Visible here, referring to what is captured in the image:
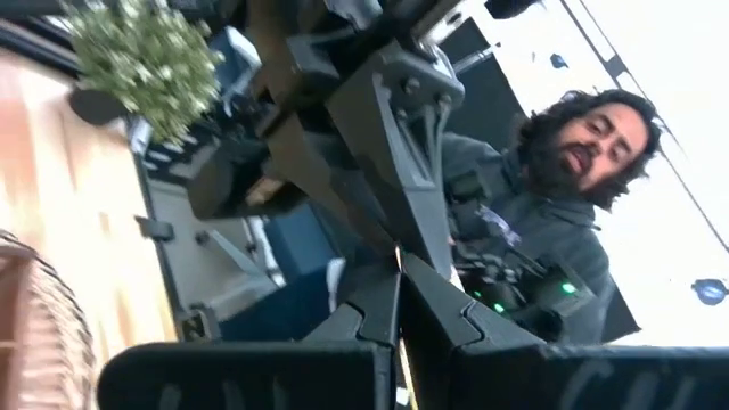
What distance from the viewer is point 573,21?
92.52 inches

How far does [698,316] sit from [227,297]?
98.10 inches

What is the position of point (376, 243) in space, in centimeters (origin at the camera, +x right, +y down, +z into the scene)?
(0.4, 1.3, 13.9)

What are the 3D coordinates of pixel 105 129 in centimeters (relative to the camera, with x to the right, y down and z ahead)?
(-42.0, -12.7, 58.5)

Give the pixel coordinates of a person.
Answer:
(570,181)

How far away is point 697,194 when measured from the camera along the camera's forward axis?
6.619 ft

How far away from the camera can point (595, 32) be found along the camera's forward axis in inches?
90.63

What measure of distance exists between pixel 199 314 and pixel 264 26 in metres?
0.480

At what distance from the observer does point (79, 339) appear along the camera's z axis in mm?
410

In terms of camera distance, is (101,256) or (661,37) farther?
(661,37)

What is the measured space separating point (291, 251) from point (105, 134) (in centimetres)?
106.1

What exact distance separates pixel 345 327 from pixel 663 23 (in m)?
2.942

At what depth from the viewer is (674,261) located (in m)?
2.043

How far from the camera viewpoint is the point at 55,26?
1.842 feet

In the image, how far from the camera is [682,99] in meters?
2.076

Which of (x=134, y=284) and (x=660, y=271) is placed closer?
(x=134, y=284)

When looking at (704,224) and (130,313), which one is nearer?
(130,313)

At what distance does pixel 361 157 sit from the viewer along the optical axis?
134 mm
